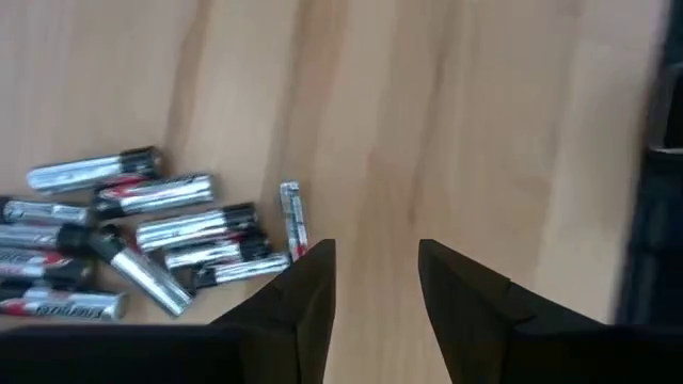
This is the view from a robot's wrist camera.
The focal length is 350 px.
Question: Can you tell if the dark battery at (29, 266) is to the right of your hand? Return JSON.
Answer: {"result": false}

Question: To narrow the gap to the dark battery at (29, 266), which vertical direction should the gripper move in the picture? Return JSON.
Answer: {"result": "down"}

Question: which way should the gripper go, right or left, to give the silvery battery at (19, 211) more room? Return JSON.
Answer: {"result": "right"}

